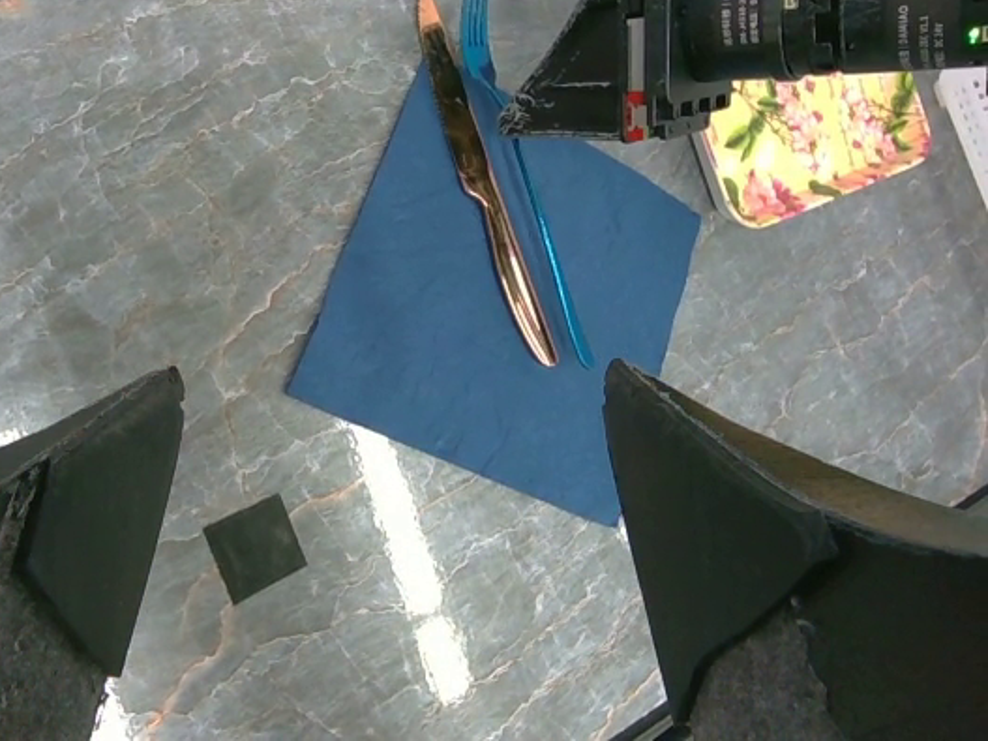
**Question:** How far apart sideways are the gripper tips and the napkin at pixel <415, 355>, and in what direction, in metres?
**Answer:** Right by 0.010 metres.

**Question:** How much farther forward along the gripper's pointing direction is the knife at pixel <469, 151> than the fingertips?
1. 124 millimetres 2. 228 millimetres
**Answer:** 2

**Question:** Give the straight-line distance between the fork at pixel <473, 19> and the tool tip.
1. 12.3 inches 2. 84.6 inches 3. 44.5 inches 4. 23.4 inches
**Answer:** 1

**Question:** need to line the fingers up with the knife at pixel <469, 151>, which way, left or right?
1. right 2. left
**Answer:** 1

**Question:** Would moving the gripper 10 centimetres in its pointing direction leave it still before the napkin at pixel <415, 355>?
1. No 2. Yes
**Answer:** 2

